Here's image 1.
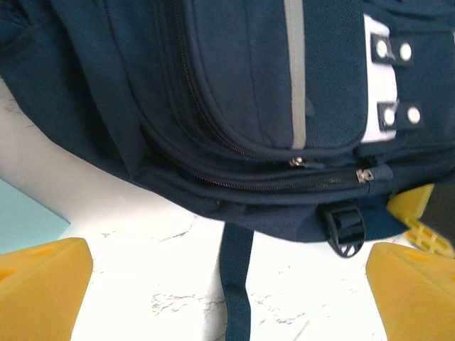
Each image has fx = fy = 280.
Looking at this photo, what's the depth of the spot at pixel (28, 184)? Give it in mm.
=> 128 mm
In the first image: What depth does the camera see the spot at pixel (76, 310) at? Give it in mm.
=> 89 mm
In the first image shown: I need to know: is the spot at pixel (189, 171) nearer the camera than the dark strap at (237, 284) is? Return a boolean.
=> True
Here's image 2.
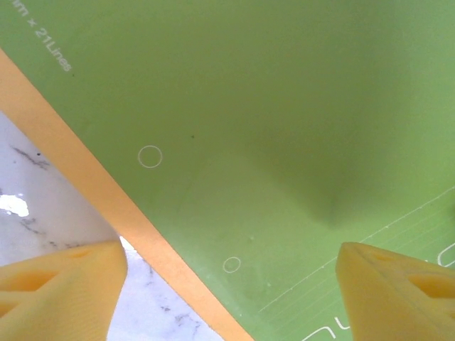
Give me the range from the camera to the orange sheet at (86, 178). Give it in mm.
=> 76 mm
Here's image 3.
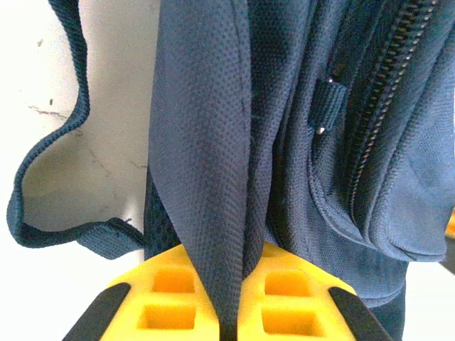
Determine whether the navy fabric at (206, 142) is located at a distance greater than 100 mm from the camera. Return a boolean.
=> False
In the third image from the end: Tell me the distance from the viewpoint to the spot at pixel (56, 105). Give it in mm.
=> 123 mm
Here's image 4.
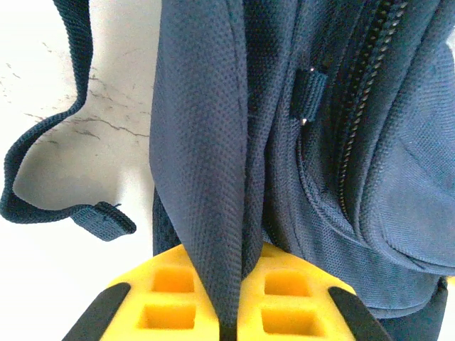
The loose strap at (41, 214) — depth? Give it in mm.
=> 101 mm
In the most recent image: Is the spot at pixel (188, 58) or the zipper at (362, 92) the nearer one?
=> The spot at pixel (188, 58)
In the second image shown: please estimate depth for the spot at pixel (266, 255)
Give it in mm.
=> 102 mm
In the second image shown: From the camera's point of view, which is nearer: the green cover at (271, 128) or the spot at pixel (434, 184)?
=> The green cover at (271, 128)
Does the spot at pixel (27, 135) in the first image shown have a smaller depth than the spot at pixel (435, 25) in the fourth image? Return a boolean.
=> False
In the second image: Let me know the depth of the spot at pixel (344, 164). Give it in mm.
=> 97 mm
